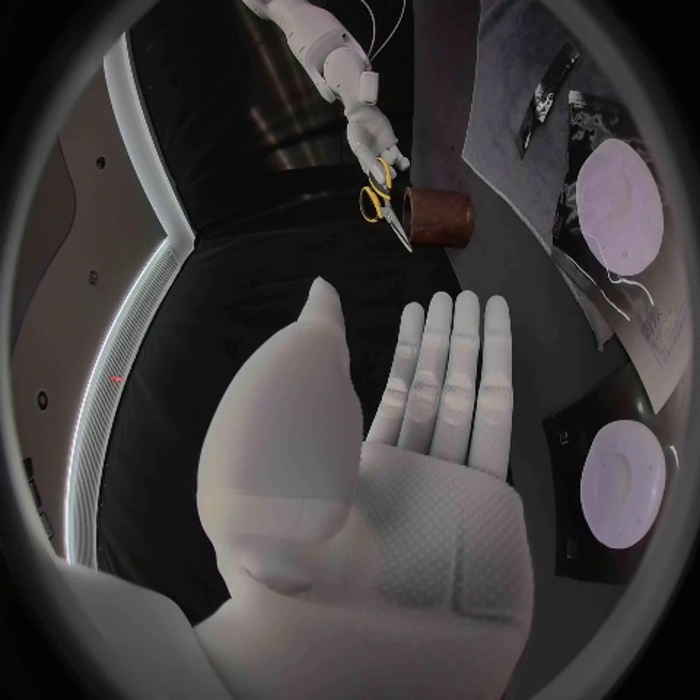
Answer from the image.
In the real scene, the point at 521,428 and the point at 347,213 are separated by 124 cm, point to point.
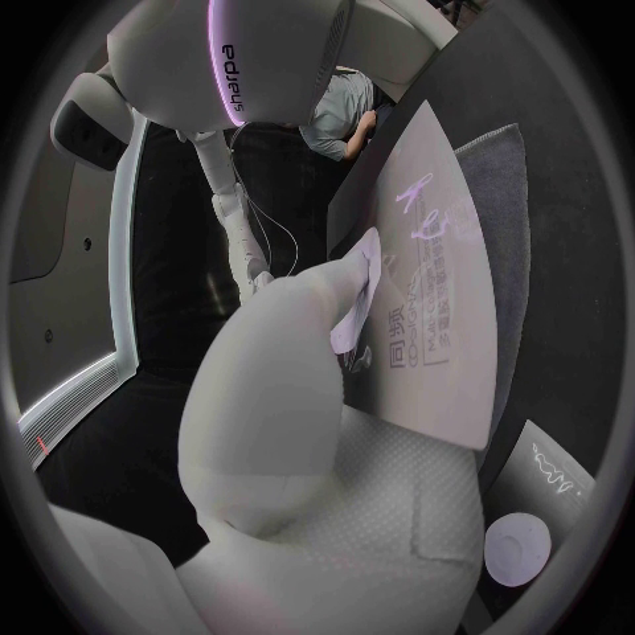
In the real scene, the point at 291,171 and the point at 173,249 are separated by 105 cm, point to point.
